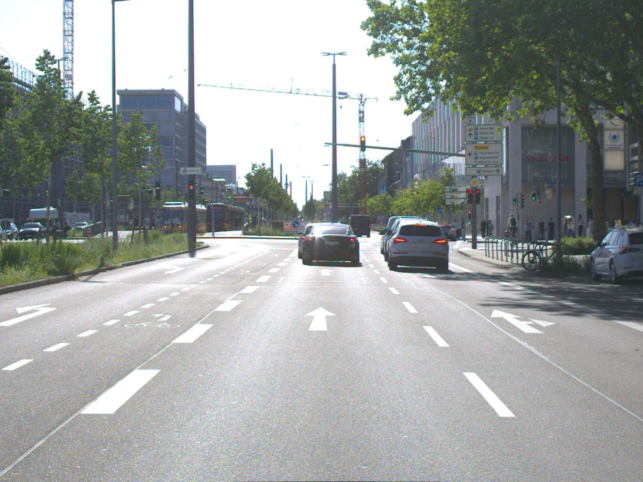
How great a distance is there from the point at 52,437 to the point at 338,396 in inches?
115

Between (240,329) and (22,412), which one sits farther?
(240,329)

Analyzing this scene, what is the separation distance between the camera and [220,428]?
970 centimetres

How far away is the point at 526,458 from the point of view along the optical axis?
8.69 meters

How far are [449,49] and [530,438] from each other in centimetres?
3605

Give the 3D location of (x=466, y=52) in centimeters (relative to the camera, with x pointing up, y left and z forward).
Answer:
(609, -472, 4481)

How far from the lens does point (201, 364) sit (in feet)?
44.9

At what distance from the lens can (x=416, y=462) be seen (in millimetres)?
8361

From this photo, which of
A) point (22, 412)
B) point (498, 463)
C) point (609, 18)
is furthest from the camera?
point (609, 18)

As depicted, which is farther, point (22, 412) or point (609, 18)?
point (609, 18)

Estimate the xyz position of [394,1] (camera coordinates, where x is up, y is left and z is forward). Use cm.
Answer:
(908, -279, 5258)

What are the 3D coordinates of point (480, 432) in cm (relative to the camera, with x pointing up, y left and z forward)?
(-134, -112, 971)

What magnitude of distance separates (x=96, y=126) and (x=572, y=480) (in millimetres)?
32972

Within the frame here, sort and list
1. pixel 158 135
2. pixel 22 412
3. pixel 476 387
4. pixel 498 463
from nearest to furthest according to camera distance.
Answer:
pixel 498 463 < pixel 22 412 < pixel 476 387 < pixel 158 135

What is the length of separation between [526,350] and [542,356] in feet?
2.14

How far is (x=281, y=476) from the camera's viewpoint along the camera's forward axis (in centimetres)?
800

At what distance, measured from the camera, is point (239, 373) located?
1300 centimetres

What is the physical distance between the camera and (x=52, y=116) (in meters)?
38.9

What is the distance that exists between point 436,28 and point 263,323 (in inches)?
1370

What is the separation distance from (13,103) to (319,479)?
22.9 meters

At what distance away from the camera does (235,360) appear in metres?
14.2

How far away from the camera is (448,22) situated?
4569 cm

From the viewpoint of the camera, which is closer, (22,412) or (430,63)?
(22,412)
